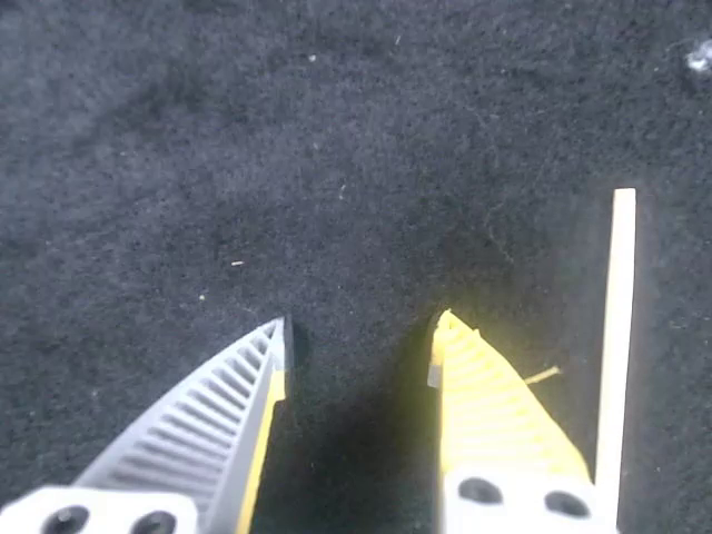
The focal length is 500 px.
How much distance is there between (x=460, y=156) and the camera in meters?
0.163

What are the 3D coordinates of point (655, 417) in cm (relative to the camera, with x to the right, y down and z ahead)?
(10.3, 5.2, 17.2)

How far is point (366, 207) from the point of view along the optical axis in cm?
16.0

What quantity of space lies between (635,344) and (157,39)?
18.3 centimetres

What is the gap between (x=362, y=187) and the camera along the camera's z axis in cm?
16.0

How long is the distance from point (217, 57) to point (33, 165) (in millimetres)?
63

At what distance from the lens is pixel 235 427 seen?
0.286 ft

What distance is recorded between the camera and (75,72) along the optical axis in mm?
152

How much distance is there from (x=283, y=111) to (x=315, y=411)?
9.5 centimetres

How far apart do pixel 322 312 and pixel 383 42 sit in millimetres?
88

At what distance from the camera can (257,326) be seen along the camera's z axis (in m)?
0.158

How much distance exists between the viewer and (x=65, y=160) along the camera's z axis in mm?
151

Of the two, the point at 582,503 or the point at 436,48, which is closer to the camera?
the point at 582,503

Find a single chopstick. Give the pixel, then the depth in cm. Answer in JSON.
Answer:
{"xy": [617, 335], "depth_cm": 16.9}

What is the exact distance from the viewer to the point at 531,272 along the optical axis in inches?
6.54

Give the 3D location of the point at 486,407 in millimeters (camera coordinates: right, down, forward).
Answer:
(26, 28, 99)

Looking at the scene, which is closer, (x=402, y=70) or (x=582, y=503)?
(x=582, y=503)
